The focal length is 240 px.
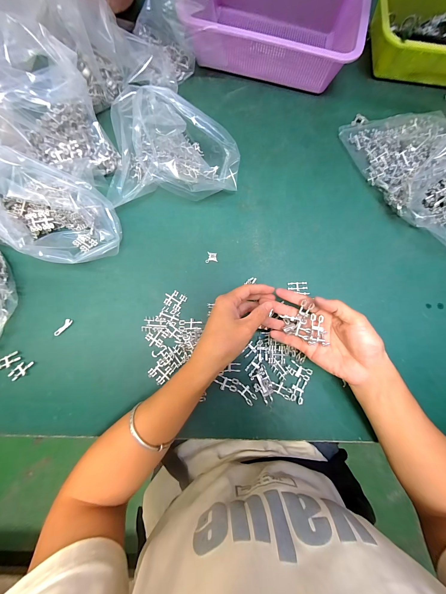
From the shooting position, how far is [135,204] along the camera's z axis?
37.9cm

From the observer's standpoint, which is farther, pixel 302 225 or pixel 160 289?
pixel 302 225

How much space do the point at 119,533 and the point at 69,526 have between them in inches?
2.28

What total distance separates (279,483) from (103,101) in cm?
61.5

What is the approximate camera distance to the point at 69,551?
0.199 metres

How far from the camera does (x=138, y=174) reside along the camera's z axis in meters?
0.367

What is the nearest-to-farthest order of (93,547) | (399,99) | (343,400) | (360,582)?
(360,582) → (93,547) → (343,400) → (399,99)

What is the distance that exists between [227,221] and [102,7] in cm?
32.0

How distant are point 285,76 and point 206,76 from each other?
145mm

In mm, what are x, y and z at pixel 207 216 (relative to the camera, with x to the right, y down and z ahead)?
(-24, -130, 378)

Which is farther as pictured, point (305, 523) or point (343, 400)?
point (343, 400)

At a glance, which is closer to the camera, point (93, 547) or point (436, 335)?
point (93, 547)

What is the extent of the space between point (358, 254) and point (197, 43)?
0.430 m

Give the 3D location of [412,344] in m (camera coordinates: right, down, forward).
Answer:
(0.285, 0.072, 0.353)

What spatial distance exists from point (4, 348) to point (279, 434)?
0.382 metres

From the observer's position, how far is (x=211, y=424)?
0.309m

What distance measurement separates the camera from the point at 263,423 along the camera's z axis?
1.042ft

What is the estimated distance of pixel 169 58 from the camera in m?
0.413

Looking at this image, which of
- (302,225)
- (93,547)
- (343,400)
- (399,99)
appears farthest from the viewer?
(399,99)

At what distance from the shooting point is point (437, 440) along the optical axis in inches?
10.85

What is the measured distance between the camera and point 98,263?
0.355 metres

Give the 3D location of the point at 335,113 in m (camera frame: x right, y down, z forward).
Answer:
(0.210, -0.341, 0.438)

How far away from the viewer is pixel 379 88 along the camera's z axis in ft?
1.513
